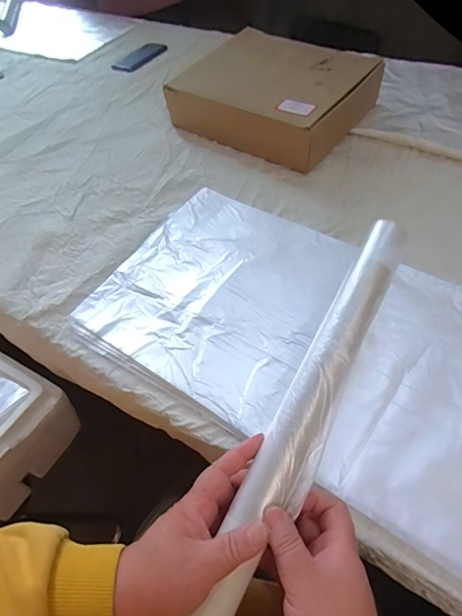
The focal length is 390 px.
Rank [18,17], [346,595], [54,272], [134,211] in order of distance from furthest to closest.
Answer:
[18,17]
[134,211]
[54,272]
[346,595]

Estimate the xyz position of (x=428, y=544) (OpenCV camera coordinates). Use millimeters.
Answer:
(170, 204, 335)

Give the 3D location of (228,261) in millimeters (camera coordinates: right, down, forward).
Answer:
(-3, -64, 538)

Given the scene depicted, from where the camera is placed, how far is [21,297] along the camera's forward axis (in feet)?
1.780

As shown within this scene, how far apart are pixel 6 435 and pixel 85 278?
0.226 meters

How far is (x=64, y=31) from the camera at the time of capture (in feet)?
3.883

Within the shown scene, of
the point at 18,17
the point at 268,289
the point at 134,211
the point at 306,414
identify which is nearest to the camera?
the point at 306,414

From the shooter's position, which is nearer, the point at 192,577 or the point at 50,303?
the point at 192,577

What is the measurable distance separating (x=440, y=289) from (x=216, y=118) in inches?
17.97

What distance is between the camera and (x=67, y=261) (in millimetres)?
576

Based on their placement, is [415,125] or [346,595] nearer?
[346,595]

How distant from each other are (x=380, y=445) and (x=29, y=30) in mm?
1409

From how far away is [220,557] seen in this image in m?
0.279

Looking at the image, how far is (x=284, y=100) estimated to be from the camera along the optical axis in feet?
2.073

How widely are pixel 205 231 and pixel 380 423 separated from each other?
349 millimetres

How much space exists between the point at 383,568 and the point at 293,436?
0.175 metres

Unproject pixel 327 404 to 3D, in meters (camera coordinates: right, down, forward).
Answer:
(0.082, 0.082, 0.330)

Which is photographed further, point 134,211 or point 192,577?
point 134,211

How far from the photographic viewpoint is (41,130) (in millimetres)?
777

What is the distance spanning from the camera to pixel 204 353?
0.462 m

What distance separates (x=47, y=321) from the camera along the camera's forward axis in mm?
513

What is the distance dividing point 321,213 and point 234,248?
15.2 cm

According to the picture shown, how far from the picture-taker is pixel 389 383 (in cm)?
42.7
